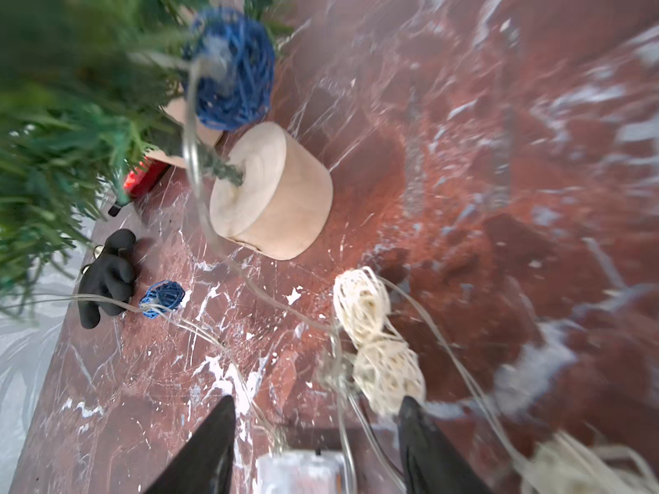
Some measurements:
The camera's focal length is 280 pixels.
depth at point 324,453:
0.14 meters
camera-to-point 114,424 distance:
0.30 meters
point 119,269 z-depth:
0.39 meters
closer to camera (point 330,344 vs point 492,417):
point 492,417
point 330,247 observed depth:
0.19 meters
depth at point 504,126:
0.15 meters
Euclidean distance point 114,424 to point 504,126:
0.44 meters
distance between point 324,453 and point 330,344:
0.05 meters
